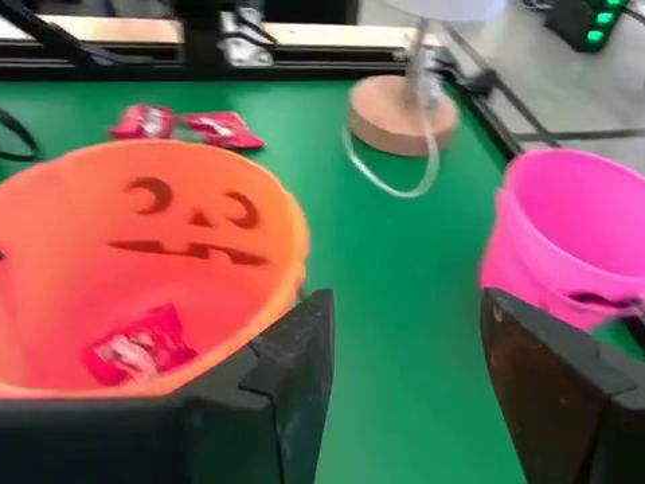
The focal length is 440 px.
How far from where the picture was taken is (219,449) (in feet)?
0.139

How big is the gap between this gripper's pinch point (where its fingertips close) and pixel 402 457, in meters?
0.235

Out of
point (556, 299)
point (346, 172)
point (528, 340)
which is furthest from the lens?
point (346, 172)

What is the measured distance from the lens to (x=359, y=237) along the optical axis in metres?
0.434

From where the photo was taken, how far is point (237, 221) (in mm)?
325

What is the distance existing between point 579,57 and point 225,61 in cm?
316.1

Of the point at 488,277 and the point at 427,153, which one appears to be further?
the point at 427,153

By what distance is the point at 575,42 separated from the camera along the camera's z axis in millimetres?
2938

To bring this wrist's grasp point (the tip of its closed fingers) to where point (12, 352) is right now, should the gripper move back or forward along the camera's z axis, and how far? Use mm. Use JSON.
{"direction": "forward", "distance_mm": 149}

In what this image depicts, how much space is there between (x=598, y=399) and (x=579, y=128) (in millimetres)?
2629

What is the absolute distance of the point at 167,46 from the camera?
2.027 feet

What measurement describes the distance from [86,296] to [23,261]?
57 mm

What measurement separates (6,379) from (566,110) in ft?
8.948

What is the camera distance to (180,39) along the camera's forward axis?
1.890ft

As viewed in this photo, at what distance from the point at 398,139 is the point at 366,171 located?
0.212 ft

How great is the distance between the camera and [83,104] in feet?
1.764

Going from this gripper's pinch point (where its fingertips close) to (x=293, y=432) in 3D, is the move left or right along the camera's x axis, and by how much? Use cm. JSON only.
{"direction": "left", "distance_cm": 2.5}

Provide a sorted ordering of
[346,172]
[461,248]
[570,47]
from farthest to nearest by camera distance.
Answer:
[570,47] > [346,172] > [461,248]

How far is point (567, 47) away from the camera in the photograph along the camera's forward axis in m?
2.953

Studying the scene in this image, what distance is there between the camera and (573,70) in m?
2.705

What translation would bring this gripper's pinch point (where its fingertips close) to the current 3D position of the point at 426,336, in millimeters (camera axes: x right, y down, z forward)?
(68, 62, 256)

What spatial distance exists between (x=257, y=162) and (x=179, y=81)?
191 mm

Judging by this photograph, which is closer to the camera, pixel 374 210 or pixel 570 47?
pixel 374 210

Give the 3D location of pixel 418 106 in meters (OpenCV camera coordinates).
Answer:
(0.120, -0.168, 0.532)

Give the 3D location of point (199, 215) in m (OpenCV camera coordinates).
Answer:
(-0.090, -0.020, 0.334)

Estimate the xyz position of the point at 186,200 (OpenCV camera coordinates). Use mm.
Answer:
(-97, -30, 325)

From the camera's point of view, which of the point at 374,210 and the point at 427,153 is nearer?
the point at 374,210
